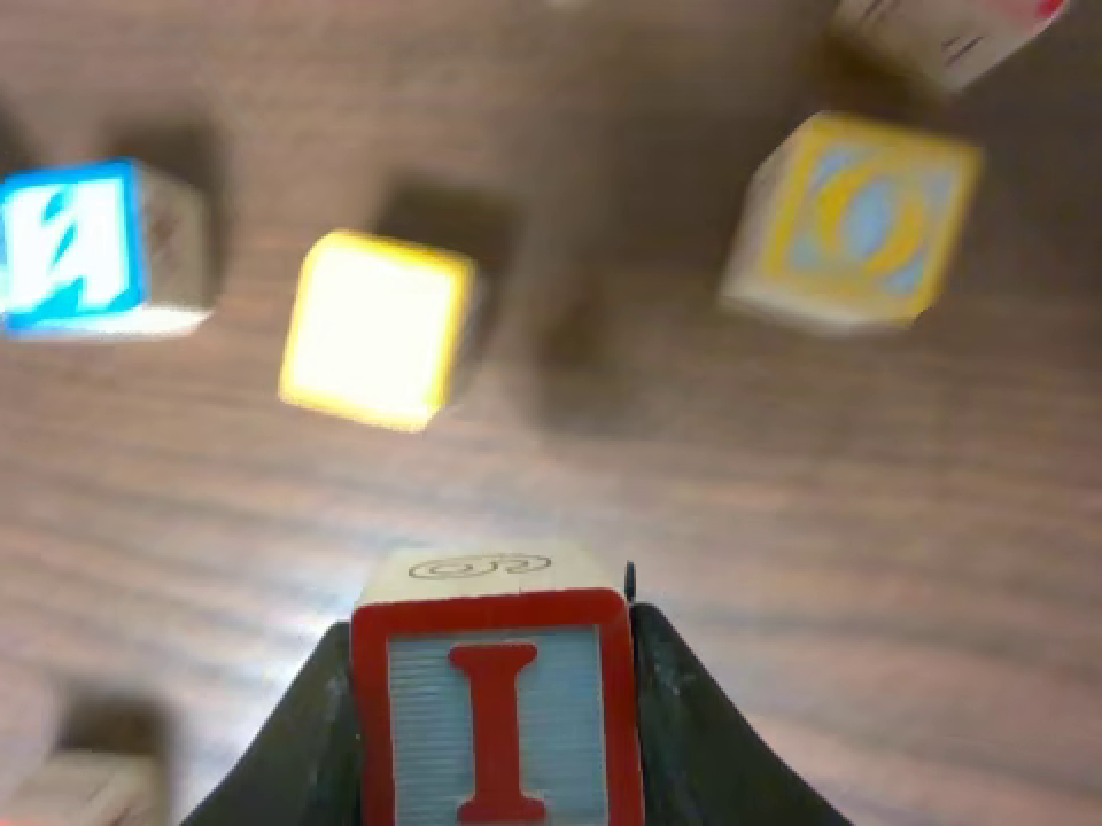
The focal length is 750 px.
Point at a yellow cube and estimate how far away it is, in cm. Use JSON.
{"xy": [382, 306], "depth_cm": 13.7}
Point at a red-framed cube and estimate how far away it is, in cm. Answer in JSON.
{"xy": [490, 632], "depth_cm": 8.2}
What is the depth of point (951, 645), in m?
0.157
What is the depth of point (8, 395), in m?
0.182
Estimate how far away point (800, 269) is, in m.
0.128
